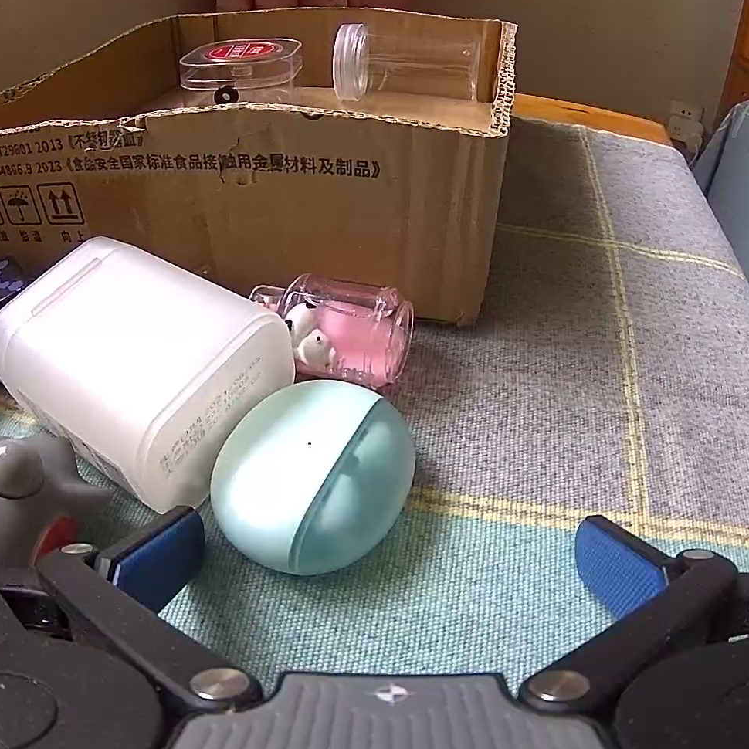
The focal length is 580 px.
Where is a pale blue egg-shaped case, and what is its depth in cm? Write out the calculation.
Pixel: (314, 473)
Edges: (230, 436), (397, 516)
Apparent span = sqrt((397 - 230)**2 + (516 - 436)**2) = 185 px
Real span ~ 4.8 cm
Depth = focal length * real span / apparent span = 580 * 4.8 / 185 = 15.0 cm
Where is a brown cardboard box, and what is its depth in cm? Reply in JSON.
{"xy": [249, 194], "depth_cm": 17.8}
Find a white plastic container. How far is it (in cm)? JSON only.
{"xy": [133, 358], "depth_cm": 14.1}
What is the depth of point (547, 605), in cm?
13.9
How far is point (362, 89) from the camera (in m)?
0.34
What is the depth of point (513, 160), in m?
0.32
